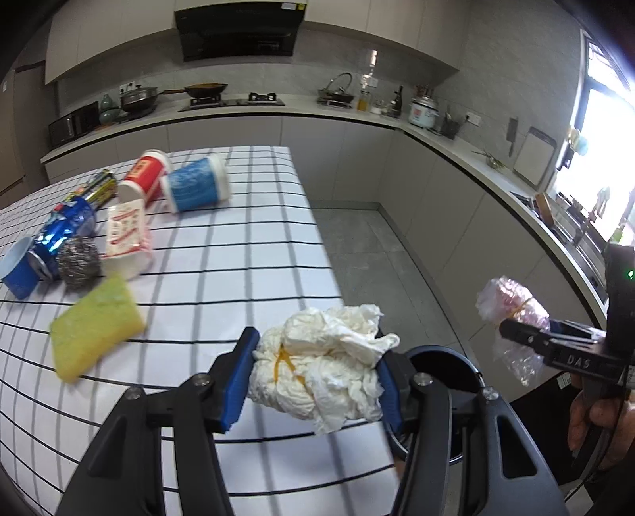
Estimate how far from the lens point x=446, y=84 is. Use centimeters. 143.5 centimeters
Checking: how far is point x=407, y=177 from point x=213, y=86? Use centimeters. 153.6 centimeters
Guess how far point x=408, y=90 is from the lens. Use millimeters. 1675 millimeters
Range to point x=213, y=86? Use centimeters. 124.1 centimeters
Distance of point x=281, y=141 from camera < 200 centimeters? yes
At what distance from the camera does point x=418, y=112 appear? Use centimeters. 147.7 centimeters
